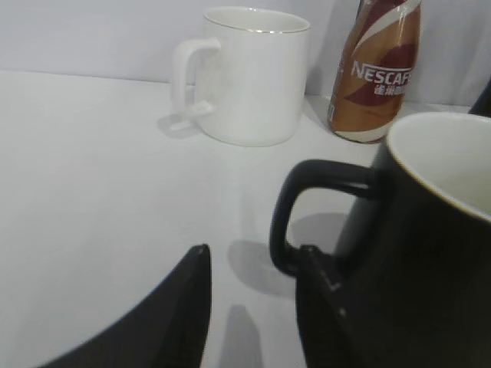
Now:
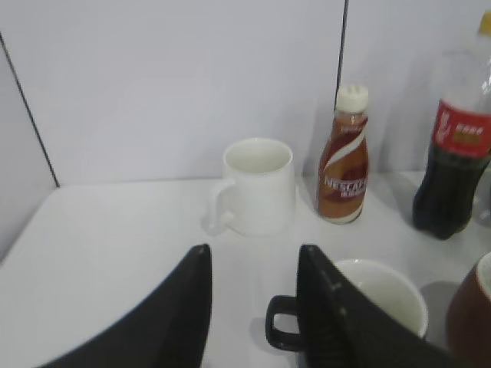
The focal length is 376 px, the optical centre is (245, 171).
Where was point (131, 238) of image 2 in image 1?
[41, 128]
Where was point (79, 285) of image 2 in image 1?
out of view
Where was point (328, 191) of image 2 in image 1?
[355, 87]
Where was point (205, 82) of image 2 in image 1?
out of view
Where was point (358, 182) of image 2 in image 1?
[402, 73]
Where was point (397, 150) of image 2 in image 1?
[431, 71]
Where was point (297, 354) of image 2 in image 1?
hidden
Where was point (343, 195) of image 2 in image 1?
[378, 91]
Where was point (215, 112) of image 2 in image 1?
out of view
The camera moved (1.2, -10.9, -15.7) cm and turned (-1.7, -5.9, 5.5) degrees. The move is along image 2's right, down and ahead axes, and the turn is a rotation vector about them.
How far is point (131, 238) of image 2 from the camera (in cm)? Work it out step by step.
Same point in image 1: (41, 128)
Lens distortion: small
With the camera's turn undone = (41, 128) rotated by (1.7, 5.9, -5.5) degrees = (85, 136)
Shift in y = 136 - 238 = -102 px
Pixels from centre = 136 - 171 = -35 px
Depth = (focal length * move down - pixels from centre * move ahead) / shift = (376 * (-10.9) - (-35) * (-15.7)) / (-102) = (-4098.4 - 549.5) / (-102) = -4647.9 / (-102) = 45.6 cm
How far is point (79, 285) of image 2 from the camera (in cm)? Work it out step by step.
Same point in image 1: out of view, so can't triangulate
Estimated depth: about 40.2 cm
